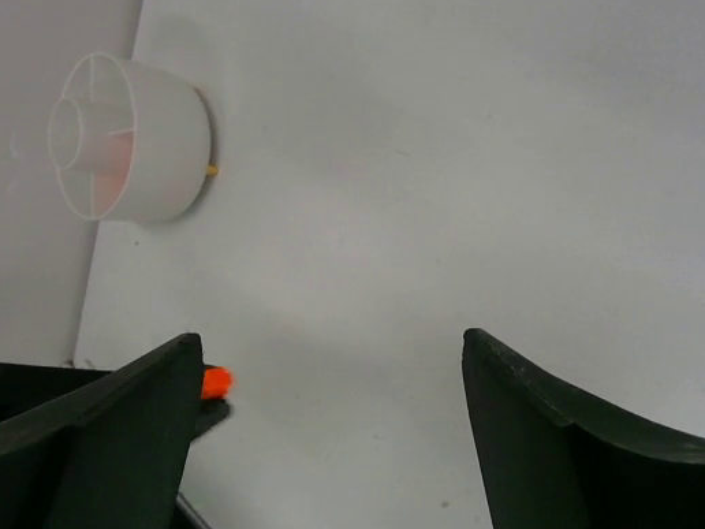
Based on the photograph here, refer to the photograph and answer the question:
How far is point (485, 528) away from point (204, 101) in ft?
1.463

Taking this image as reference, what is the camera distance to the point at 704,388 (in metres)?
0.282

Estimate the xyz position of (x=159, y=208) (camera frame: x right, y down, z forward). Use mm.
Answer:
(-179, -52, 499)

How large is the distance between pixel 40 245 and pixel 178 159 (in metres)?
0.283

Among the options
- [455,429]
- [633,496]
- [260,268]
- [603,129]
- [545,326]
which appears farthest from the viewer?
[260,268]

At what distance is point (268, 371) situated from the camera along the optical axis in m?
0.487

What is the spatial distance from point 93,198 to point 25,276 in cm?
23.4

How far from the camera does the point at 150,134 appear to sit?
452 millimetres

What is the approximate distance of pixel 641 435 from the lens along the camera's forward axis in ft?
0.249

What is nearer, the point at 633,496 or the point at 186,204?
the point at 633,496

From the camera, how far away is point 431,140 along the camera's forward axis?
378 millimetres

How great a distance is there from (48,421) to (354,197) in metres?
0.348

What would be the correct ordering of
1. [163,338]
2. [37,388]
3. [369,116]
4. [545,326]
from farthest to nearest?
1. [163,338]
2. [369,116]
3. [545,326]
4. [37,388]

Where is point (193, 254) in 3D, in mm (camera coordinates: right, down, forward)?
(-162, -10, 550)

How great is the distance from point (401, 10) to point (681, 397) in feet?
1.014

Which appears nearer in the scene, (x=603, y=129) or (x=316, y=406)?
(x=603, y=129)

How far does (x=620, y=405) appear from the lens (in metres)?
0.307

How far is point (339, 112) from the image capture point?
0.428 m

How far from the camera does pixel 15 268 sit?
63.2 centimetres

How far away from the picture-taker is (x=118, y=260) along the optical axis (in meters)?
0.643

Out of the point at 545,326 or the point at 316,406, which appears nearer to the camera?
the point at 545,326

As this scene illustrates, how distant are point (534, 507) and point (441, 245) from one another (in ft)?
0.952

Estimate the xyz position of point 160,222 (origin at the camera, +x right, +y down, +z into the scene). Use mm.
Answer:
(-208, -46, 585)
